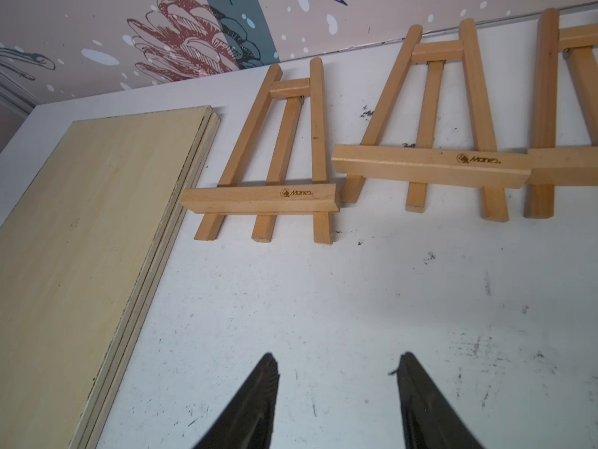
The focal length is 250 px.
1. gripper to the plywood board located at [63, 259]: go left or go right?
Left
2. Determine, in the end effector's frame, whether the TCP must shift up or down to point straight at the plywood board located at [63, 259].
Down
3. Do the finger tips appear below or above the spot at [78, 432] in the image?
Above
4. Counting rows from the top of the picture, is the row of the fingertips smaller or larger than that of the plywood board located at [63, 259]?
Larger
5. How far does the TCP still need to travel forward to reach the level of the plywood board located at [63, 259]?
0.209 m
